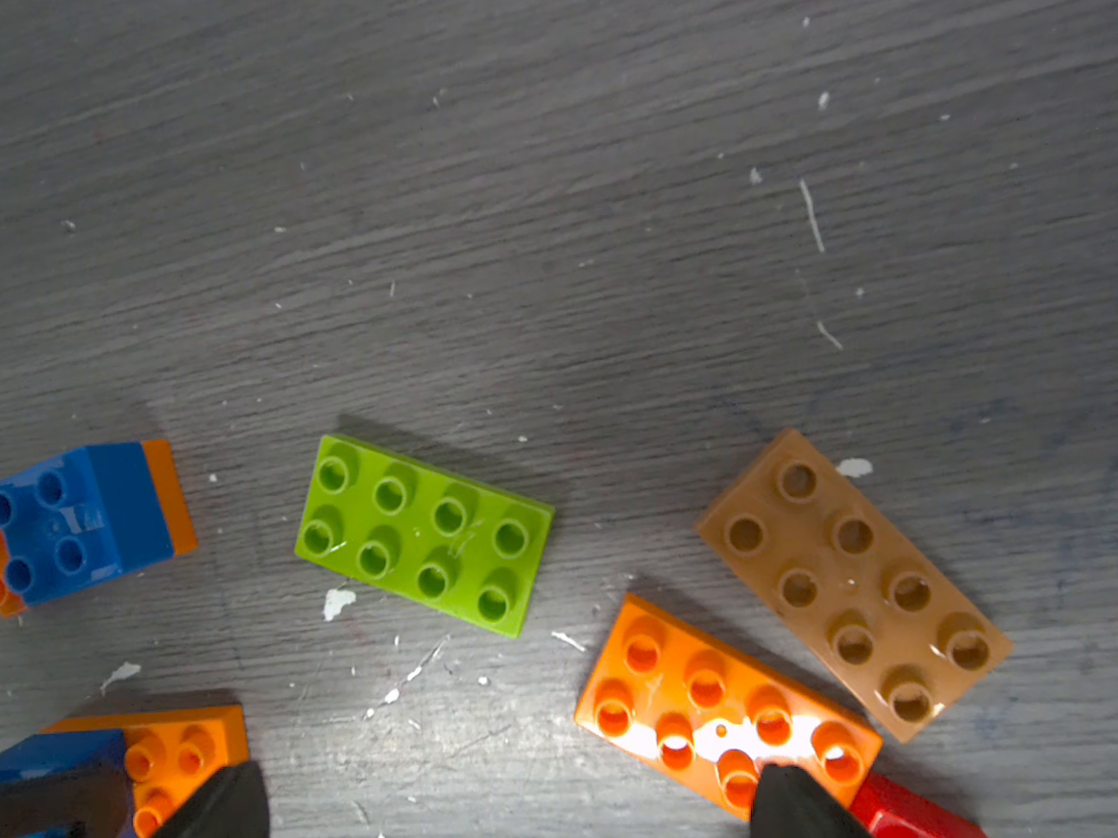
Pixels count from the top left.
Input: Would the green brick located at column 411, row 529 make it through a 5 cm-wide passage? Answer yes or no.
Output: yes
Input: Check the length of the green brick located at column 411, row 529. (Unit: cm)
Output: 6.2
